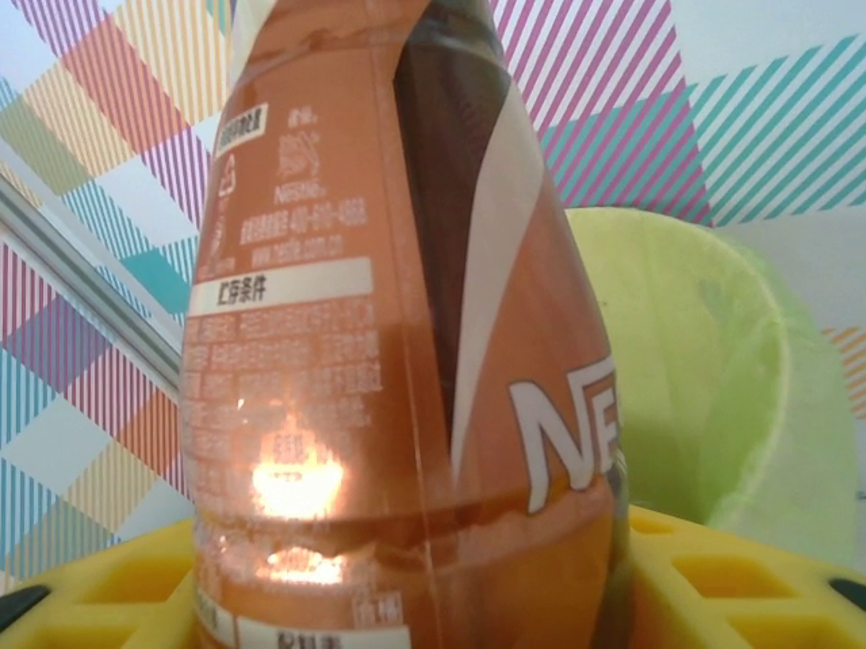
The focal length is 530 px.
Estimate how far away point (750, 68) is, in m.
0.253
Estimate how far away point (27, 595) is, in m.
0.062
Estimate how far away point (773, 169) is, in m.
0.279
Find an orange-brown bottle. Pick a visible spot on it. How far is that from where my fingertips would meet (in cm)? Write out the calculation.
Where the fingertips would meet: pixel (435, 526), depth ≈ 9.3 cm
Orange-brown bottle: pixel (407, 472), depth ≈ 5.3 cm
Forward = object depth - fingertip depth = 5.3 - 9.3 = -4.0 cm
Right of the fingertips ≈ -0.3 cm
Down from the fingertips ≈ -2.1 cm
Distance = √(forward² + right² + down²) = √((-4.0)² + (-0.3)² + (-2.1)²) = 4.5 cm
